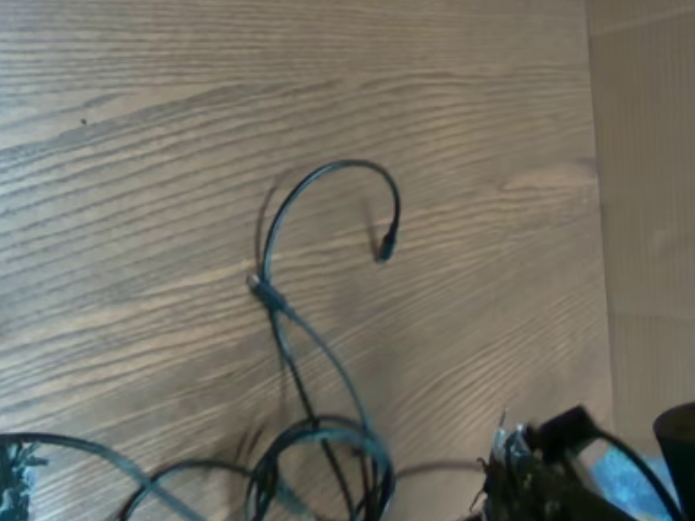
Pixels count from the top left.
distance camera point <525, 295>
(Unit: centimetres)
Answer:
Point <525, 295> sits about 69.9 centimetres away.
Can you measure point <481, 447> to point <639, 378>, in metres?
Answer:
~0.369 metres
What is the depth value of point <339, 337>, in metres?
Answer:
Maybe 0.471 metres.
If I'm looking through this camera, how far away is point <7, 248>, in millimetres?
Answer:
Depth: 283 millimetres.
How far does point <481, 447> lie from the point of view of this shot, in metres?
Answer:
That's 0.637 metres.
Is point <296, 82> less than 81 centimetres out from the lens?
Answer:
yes
